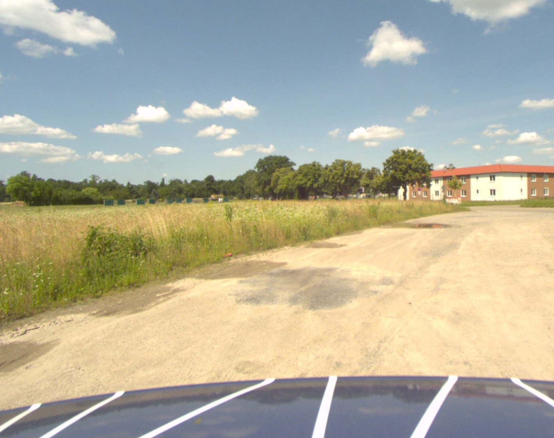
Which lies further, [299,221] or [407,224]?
[407,224]

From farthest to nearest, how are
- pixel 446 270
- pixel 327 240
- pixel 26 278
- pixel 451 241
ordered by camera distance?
pixel 327 240 > pixel 451 241 > pixel 446 270 > pixel 26 278

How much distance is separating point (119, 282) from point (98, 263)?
3.12ft

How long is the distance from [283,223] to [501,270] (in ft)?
27.3

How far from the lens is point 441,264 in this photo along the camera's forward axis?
801 centimetres

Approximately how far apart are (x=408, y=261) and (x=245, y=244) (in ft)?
15.4

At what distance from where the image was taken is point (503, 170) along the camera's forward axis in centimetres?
5953

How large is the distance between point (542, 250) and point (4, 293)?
11687 millimetres

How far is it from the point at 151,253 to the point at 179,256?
3.14ft

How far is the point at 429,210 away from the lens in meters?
28.6

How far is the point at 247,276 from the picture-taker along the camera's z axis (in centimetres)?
827

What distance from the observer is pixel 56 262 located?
693 centimetres

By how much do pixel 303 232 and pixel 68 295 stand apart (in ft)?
25.2

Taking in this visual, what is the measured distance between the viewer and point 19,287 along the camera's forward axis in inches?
255

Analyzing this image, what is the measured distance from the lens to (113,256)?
326 inches

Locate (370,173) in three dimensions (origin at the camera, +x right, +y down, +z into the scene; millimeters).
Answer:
(19262, -9263, 69169)

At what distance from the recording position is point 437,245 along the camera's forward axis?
10951mm

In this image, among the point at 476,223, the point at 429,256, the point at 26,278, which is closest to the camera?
the point at 26,278

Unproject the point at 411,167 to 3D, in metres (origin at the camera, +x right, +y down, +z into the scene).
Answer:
(23.24, -8.78, 57.40)

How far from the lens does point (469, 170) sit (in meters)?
68.6

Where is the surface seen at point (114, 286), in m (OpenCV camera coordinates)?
(-2.85, 1.21, 7.14)

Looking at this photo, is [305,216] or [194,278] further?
[305,216]

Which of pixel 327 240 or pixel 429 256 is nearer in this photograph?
pixel 429 256
